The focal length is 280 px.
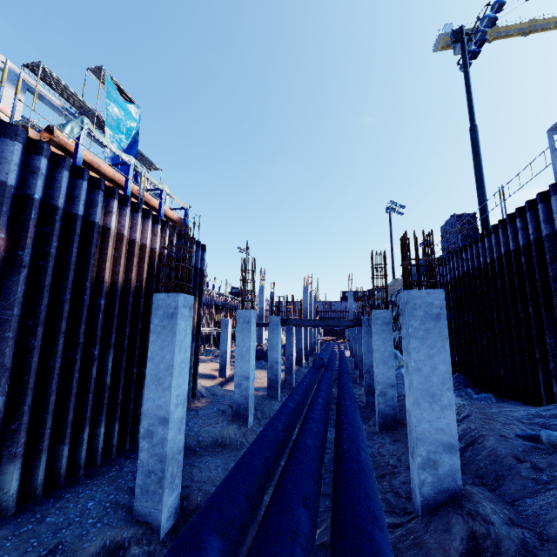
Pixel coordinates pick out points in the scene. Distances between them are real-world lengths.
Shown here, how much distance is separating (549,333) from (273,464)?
8.20m

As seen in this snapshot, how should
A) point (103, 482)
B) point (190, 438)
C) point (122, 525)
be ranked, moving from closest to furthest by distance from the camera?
1. point (122, 525)
2. point (103, 482)
3. point (190, 438)

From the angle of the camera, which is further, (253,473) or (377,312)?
(377,312)

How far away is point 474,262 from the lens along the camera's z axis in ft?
39.0

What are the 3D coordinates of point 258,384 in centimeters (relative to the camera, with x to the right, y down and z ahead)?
(-145, 752, 1980)

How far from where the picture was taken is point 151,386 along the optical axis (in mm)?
5566

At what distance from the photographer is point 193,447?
802 centimetres

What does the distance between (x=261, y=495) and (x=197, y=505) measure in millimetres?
2770

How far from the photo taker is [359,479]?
400cm

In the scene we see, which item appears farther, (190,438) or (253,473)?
(190,438)

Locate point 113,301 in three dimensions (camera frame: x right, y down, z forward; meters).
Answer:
(-4.63, 0.65, 7.81)

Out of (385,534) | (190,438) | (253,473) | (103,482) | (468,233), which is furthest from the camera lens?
(468,233)

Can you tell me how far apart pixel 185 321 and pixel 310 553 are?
434 centimetres

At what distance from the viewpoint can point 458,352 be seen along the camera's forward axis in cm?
1366

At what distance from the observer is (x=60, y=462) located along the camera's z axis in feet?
20.4

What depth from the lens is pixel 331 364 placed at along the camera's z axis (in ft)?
57.4

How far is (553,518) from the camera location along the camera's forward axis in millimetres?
3656

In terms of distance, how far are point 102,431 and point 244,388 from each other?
4.41 meters

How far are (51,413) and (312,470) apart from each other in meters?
5.69

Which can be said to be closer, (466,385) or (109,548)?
(109,548)

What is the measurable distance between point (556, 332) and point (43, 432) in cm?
1270

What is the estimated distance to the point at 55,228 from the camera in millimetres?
6199

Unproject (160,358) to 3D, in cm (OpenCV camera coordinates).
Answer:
(-239, 161, 564)
